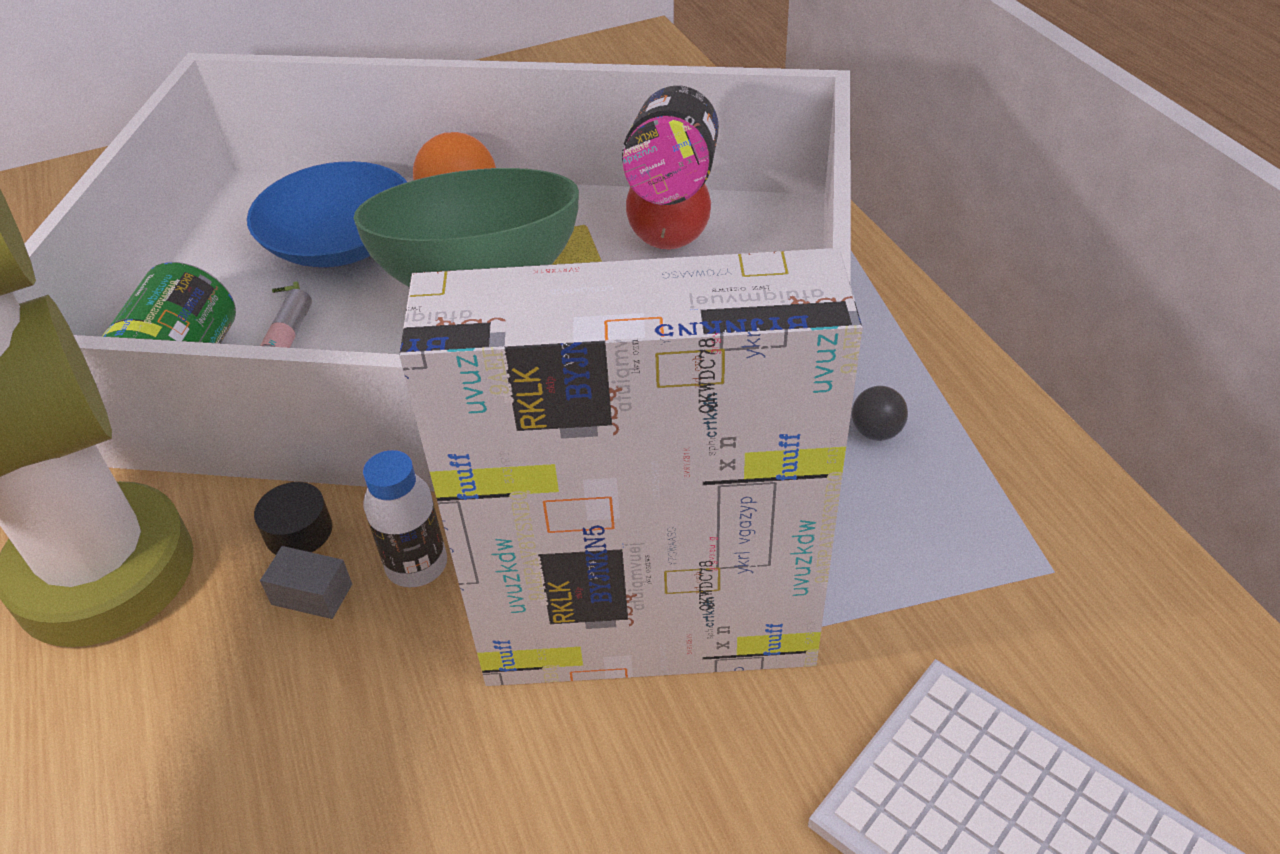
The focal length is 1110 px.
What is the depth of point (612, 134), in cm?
100.6
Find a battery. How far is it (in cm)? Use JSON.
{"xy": [288, 319], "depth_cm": 89.5}
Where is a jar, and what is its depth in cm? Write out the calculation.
Position in the image: (671, 145)
Edges: (632, 125), (711, 165)
Apparent span = sqrt((711 - 632)**2 + (165 - 125)**2) = 89 px
Actual span ~ 6.3 cm
Distance from the camera = focal length * actual span / apparent span = 1110 * 6.3 / 89 = 78.6 cm
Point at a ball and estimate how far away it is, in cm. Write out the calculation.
Position in the image: (879, 413)
Edges: (880, 386), (880, 440)
Apparent span = 440 - 386 = 54 px
Actual span ~ 3.8 cm
Distance from the camera = focal length * actual span / apparent span = 1110 * 3.8 / 54 = 78.1 cm
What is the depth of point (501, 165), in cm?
104.5
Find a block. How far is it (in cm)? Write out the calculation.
Position in the image: (306, 582)
Edges: (265, 572), (347, 591)
Apparent span = sqrt((347 - 265)**2 + (591 - 572)**2) = 84 px
Actual span ~ 5.3 cm
Distance from the camera = focal length * actual span / apparent span = 1110 * 5.3 / 84 = 70.0 cm
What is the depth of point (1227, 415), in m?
0.912
